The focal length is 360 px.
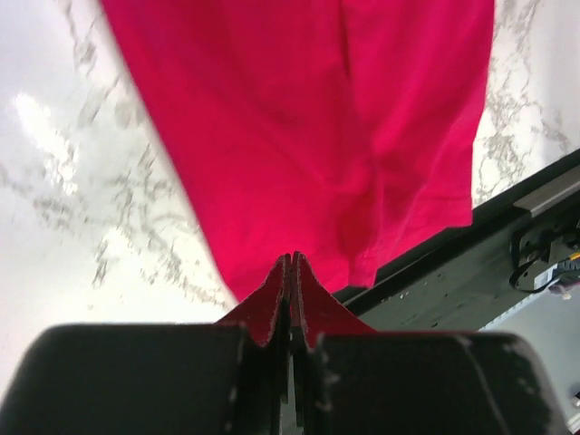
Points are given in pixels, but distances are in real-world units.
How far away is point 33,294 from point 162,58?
141mm

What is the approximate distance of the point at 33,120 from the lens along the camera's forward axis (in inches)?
6.23

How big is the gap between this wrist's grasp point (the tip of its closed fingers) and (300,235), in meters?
0.090

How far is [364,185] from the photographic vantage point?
0.728 ft

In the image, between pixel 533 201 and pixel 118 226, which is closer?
pixel 118 226

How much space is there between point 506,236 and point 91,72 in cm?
35.4

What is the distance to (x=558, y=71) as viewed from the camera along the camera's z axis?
0.929ft

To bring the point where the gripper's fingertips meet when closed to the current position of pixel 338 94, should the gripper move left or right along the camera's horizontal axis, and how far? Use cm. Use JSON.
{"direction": "right", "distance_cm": 2.7}

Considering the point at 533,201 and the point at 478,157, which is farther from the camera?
the point at 533,201

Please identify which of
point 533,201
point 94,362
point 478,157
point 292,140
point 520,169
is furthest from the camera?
point 533,201

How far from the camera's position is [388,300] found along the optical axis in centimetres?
30.4

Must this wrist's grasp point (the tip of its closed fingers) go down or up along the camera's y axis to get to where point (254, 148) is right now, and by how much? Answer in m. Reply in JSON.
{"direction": "up", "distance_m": 0.059}

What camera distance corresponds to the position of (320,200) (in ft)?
0.762

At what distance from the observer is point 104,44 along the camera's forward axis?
0.158 metres

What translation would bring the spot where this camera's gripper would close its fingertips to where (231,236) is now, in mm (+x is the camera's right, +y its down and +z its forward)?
(-37, -8, 68)

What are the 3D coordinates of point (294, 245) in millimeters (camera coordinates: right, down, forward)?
(-1, 17, 240)

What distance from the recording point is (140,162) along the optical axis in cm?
18.4

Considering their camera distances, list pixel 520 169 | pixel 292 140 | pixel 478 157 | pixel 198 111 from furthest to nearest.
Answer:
pixel 520 169 → pixel 478 157 → pixel 292 140 → pixel 198 111

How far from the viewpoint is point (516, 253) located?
0.346 m

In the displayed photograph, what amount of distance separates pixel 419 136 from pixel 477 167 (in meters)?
0.082

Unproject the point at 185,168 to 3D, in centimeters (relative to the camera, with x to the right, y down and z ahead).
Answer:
(-5.9, -2.8, 19.1)

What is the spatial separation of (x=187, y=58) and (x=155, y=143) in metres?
0.045

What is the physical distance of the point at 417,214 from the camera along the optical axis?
0.270m

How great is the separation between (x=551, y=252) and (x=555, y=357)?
243 mm

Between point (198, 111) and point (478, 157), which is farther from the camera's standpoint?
point (478, 157)

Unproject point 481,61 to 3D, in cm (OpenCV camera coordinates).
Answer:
(12.2, -10.3, 22.9)

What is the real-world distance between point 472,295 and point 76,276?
337 mm
